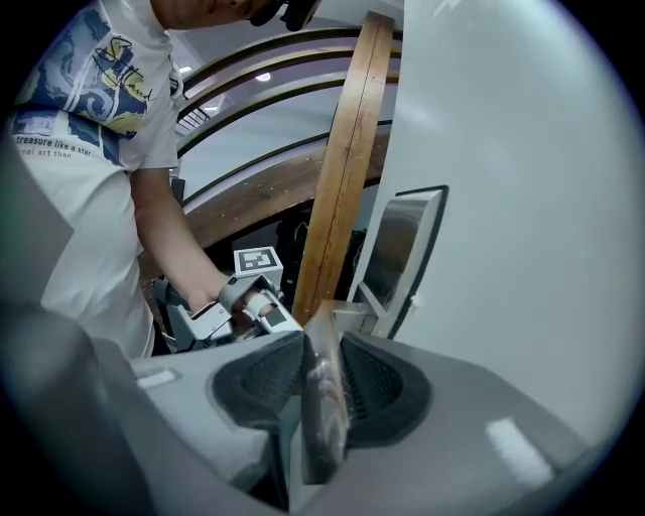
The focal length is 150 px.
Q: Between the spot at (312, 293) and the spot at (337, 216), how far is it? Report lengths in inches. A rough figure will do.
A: 12
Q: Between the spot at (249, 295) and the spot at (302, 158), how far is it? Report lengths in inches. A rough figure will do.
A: 23
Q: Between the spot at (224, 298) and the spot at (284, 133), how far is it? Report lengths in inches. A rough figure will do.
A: 82
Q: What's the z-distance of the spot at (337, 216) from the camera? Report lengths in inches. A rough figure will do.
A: 19
